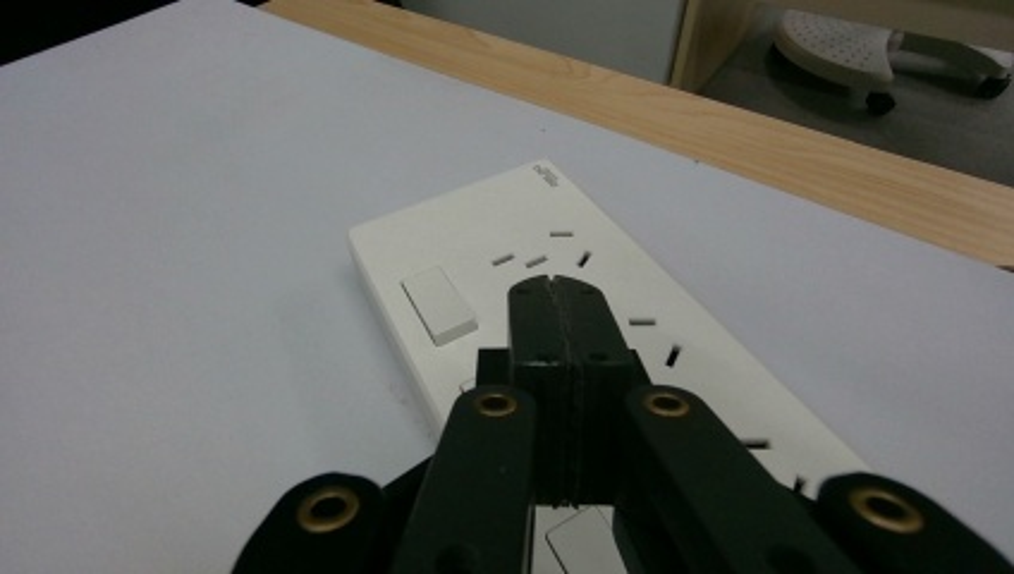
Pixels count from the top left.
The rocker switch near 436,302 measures 1.4 cm across.
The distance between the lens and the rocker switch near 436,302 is 15.9 cm.
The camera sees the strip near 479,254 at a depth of 17.4 cm.
